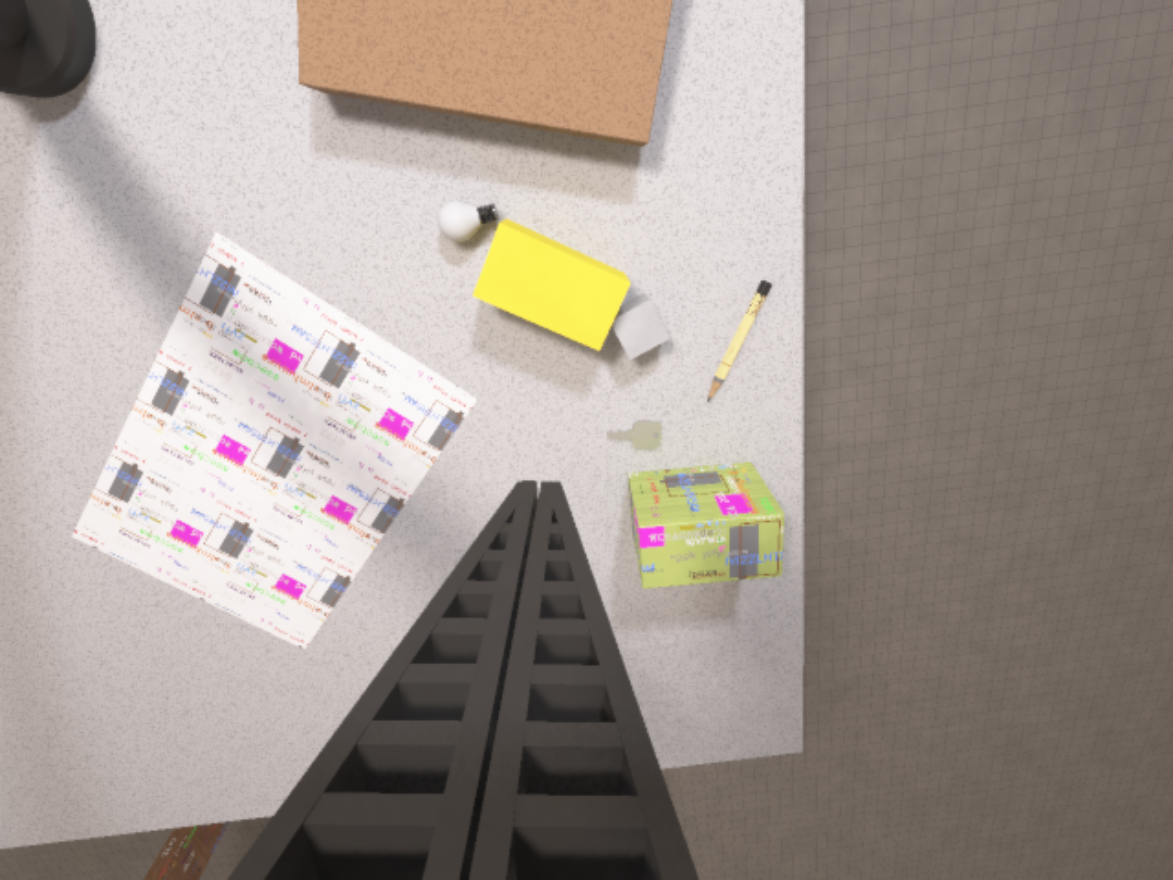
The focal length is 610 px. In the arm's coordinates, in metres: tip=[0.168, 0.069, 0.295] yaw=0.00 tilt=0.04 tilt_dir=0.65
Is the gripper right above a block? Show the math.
Block: at (550, 285)
Where the gripper would land: (559, 284)
Error right in the image: about -0.006 m
Error up in the image: about -0.001 m
Image right, in the arm's axes = (cos(yaw), sin(yaw)) = (cos(0.00), sin(0.00)) = (1.000, 0.000)
Image up, in the arm's axes = (-sin(yaw), cos(yaw)) = (0.000, 1.000)
Move = error right * image right + error up * image up = -0.006 * (1.000, 0.000) + (-0.001) * (0.000, 1.000) = (-0.006, -0.001) m
Goal = tip + move = (0.168, 0.069) + (-0.006, -0.001) = (0.162, 0.068) m
Length of the move = sqrt((-0.006)^2 + (-0.001)^2) = 0.006 m
Lined up (within 0.02 m)? 0.006 < 0.02, so yes
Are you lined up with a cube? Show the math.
Cube: at (638, 327)
Where the gripper would land: (559, 284)
Error right in the image: about 0.054 m
Error up in the image: about -0.031 m
Image right, in the arm's axes = (cos(yaw), sin(yaw)) = (cos(0.00), sin(0.00)) = (1.000, 0.000)
Image up, in the arm's axes = (-sin(yaw), cos(yaw)) = (0.000, 1.000)
Move = error right * image right + error up * image up = 0.054 * (1.000, 0.000) + (-0.031) * (0.000, 1.000) = (0.054, -0.031) m
Goal = tip + move = (0.168, 0.069) + (0.054, -0.031) = (0.222, 0.038) m
Length of the move = sqrt(0.054^2 + (-0.031)^2) = 0.062 m
Lined up (within 0.02 m)? 0.062 >= 0.02, so no
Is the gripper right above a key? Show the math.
Key: at (640, 433)
Where the gripper would land: (559, 284)
Error right in the image: about 0.062 m
Error up in the image: about -0.122 m
Image right, in the arm's axes = (cos(yaw), sin(yaw)) = (cos(0.00), sin(0.00)) = (1.000, 0.000)
Image up, in the arm's axes = (-sin(yaw), cos(yaw)) = (0.000, 1.000)
Move = error right * image right + error up * image up = 0.062 * (1.000, 0.000) + (-0.122) * (0.000, 1.000) = (0.062, -0.122) m
Goal = tip + move = (0.168, 0.069) + (0.062, -0.122) = (0.230, -0.053) m
Length of the move = sqrt(0.062^2 + (-0.122)^2) = 0.137 m
Lined up (within 0.02 m)? 0.137 >= 0.02, so no
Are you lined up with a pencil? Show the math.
Pencil: at (741, 336)
Where the gripper would land: (559, 284)
Error right in the image: about 0.133 m
Error up in the image: about -0.043 m
Image right, in the arm's axes = (cos(yaw), sin(yaw)) = (cos(0.00), sin(0.00)) = (1.000, 0.000)
Image up, in the arm's axes = (-sin(yaw), cos(yaw)) = (0.000, 1.000)
Move = error right * image right + error up * image up = 0.133 * (1.000, 0.000) + (-0.043) * (0.000, 1.000) = (0.133, -0.043) m
Goal = tip + move = (0.168, 0.069) + (0.133, -0.043) = (0.301, 0.026) m
Length of the move = sqrt(0.133^2 + (-0.043)^2) = 0.140 m
Lined up (within 0.02 m)? 0.140 >= 0.02, so no
